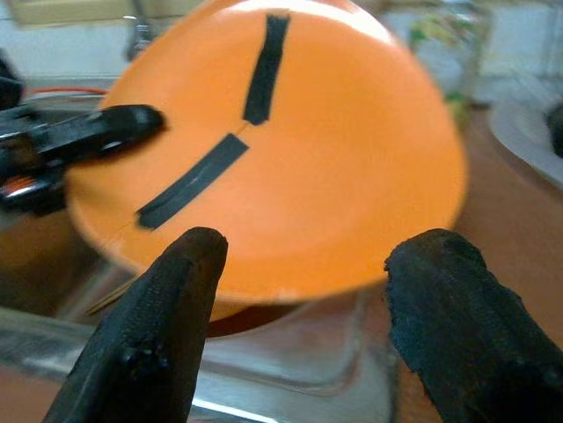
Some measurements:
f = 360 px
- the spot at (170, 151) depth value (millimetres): 229
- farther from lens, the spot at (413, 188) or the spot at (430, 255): spot at (413, 188)
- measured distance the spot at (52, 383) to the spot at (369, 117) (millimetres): 222
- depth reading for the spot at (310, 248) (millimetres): 177
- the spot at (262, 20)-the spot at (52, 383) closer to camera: spot at (52, 383)
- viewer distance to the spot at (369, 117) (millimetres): 200
